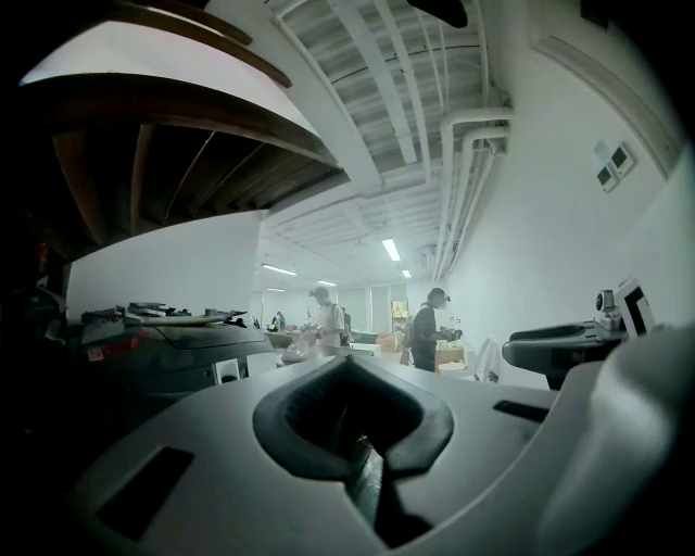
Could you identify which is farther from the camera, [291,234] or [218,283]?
[291,234]

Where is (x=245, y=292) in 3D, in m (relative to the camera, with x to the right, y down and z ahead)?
(-1.241, 0.215, 1.869)

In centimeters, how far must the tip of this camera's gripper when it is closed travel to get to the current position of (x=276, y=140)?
98.8

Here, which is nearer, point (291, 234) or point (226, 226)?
point (226, 226)

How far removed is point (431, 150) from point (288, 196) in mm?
1721

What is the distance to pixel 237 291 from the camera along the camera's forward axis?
5.772 ft

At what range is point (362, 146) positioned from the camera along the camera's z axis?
113.7cm

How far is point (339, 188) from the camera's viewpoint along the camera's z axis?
163.8cm

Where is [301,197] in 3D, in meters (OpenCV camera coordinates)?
(-0.530, -0.945, 1.837)

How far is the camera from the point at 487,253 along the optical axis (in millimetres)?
1901

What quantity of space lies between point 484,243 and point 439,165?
1421mm

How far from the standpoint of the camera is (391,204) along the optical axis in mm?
2267

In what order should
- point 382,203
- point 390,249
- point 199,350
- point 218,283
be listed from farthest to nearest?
1. point 390,249
2. point 382,203
3. point 218,283
4. point 199,350

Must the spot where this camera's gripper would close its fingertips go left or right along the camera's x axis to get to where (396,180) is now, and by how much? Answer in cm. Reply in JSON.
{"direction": "right", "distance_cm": 52.9}

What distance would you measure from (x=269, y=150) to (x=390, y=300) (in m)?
5.495

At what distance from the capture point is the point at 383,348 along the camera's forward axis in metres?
5.364

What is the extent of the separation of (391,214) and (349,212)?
0.734m

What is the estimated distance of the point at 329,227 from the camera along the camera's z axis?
2929 millimetres

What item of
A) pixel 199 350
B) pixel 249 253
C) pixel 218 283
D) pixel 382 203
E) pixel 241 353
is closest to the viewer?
pixel 199 350

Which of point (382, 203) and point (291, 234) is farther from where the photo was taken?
point (291, 234)

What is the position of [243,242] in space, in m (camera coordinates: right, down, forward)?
(-1.280, -0.414, 1.865)

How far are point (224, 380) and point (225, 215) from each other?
1896 mm

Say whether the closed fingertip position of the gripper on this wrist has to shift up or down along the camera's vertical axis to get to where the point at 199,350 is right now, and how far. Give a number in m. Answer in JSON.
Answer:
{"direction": "down", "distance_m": 0.130}

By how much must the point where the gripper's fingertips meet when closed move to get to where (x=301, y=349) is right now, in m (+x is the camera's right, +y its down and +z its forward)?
(-0.283, 0.407, 0.849)

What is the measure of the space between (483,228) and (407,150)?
1714mm

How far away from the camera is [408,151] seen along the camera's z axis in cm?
111.2

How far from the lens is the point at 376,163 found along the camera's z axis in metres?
1.486
